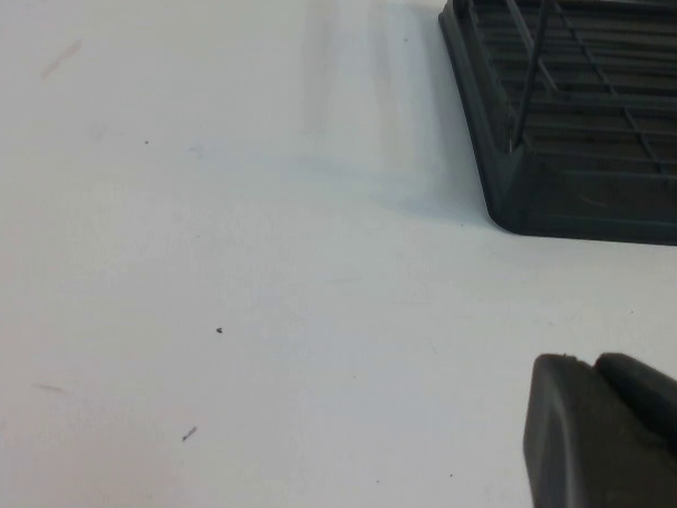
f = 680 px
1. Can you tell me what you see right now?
I see a black rack with wire bars at the upper right of a mostly empty white surface with a few dark specks, and part of my dark gripper at the lower right.
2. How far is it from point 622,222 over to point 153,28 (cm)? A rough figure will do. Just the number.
38
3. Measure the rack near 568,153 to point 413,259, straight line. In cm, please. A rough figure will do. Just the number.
11
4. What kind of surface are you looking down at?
A flat, white, scuffed surface
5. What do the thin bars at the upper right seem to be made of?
Coated metal wire, it seems
